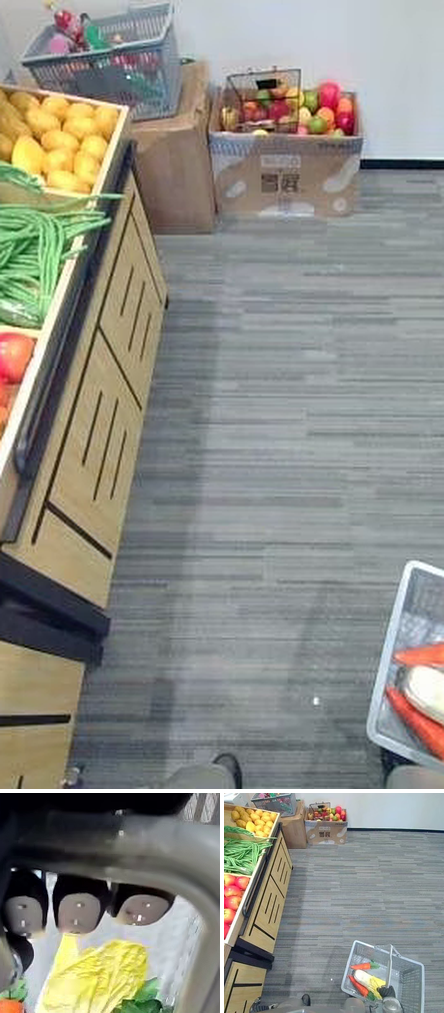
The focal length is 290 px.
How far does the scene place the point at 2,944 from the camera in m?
0.086

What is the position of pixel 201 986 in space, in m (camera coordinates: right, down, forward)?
(0.029, 0.028, 0.104)

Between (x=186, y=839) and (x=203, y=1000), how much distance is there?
2.32 inches

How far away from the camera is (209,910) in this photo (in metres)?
0.083

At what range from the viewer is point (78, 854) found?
7.2 centimetres

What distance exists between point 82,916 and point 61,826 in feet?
0.118

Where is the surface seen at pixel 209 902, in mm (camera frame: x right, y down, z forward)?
(23, 0, 81)

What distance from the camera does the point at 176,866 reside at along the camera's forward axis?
0.074 metres

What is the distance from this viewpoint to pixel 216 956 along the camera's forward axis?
96 millimetres

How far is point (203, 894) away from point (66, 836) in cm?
3.5

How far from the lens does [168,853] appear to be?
0.073 meters

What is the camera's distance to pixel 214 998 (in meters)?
0.104

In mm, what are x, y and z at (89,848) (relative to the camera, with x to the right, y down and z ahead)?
(-5, -13, 72)

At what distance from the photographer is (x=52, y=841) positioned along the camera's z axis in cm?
7.1

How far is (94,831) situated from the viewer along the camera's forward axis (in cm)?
7.1
